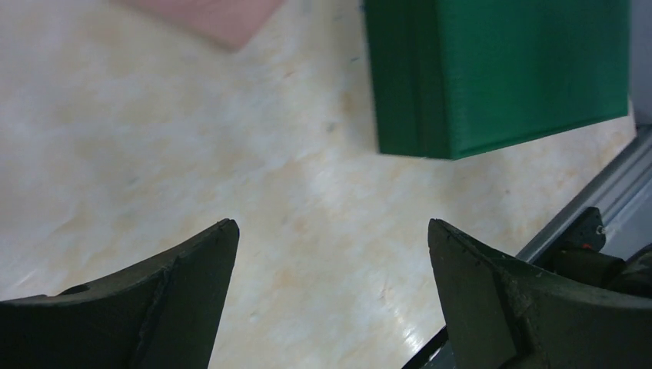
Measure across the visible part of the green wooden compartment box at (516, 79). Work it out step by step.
True size ≈ 24.0 cm
Opposite edges: (372, 79), (627, 79)
Size in pixels = 627 - 372 = 255 px
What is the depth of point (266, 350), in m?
0.287
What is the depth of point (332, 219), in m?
0.297
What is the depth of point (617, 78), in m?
0.301
